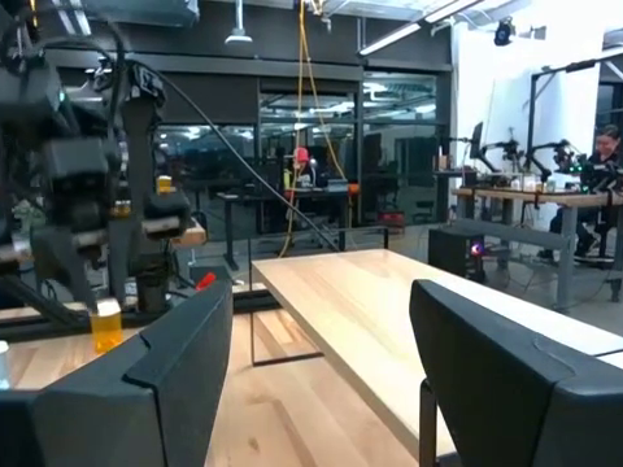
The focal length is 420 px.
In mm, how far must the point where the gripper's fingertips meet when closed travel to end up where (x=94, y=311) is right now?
294

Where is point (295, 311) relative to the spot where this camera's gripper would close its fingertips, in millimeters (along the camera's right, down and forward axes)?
(-20, 51, 266)

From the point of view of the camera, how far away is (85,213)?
0.359m

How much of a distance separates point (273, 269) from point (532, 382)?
454 millimetres

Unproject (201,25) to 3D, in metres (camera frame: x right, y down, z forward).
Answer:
(-1.077, -2.043, 4.103)

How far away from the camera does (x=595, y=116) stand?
166.11 inches

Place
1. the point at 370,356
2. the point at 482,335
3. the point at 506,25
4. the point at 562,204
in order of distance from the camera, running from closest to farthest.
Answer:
1. the point at 482,335
2. the point at 370,356
3. the point at 562,204
4. the point at 506,25

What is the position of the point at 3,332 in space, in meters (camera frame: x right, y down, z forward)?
(-0.495, 0.160, 0.654)

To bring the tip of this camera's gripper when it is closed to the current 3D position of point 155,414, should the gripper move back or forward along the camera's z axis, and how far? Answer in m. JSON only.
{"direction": "back", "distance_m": 0.053}

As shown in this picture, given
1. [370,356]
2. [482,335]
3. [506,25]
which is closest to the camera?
[482,335]

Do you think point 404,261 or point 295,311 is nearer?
point 295,311

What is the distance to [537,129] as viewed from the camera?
4383 mm

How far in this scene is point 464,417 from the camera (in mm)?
85

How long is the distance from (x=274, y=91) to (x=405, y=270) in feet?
13.627

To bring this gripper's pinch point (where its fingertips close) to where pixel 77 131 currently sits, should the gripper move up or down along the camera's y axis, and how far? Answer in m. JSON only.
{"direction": "up", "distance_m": 0.116}

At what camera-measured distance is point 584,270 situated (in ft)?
11.048

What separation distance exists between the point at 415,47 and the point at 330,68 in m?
0.988

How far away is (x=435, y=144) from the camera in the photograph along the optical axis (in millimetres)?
4657

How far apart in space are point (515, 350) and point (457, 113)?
494.7cm

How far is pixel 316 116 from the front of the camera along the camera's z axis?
4433 millimetres

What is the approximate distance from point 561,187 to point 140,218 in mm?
3479

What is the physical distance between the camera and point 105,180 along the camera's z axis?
0.358 meters

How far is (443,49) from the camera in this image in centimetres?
465.6

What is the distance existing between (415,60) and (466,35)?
1.841 ft

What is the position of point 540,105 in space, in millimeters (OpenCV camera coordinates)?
(2311, -1292, 4375)

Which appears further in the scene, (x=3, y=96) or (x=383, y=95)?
(x=383, y=95)

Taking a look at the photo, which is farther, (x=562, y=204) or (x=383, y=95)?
(x=383, y=95)
